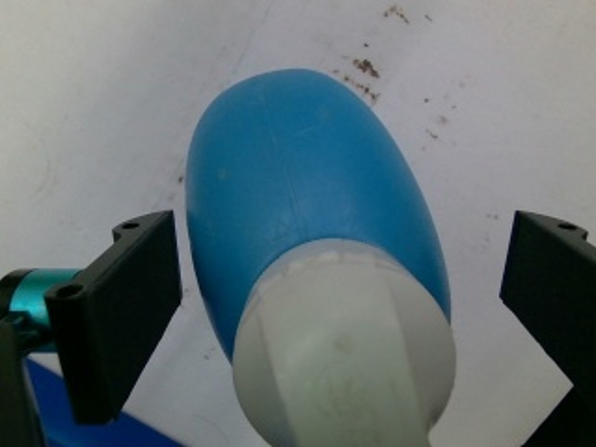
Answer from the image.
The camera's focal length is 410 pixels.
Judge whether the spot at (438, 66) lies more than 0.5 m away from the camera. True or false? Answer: false
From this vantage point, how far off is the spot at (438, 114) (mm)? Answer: approx. 233 mm
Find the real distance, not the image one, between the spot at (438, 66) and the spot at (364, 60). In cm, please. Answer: approx. 4.3 cm
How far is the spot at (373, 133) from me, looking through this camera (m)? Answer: approx. 0.071 m
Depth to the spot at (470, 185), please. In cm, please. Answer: approx. 24.1 cm
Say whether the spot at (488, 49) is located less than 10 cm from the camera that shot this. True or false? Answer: false
